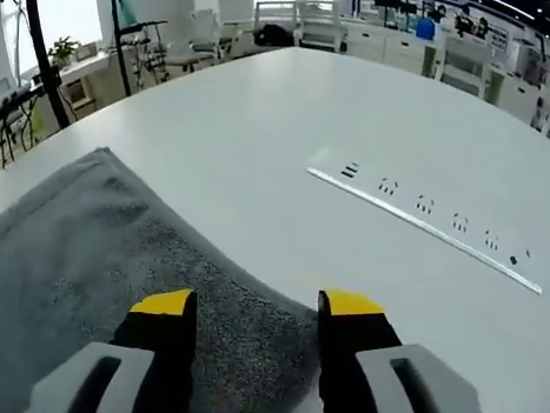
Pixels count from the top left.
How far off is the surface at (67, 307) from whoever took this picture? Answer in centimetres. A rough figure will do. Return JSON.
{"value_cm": 13}

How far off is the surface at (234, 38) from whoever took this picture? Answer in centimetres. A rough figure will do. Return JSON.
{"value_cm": 272}

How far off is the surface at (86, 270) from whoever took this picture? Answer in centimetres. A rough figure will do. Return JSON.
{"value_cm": 15}

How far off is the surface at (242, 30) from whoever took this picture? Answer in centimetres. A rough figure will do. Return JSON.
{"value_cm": 260}

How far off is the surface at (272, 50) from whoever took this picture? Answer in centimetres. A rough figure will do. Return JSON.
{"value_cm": 202}

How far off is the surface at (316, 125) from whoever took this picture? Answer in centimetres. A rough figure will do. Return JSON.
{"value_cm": 32}

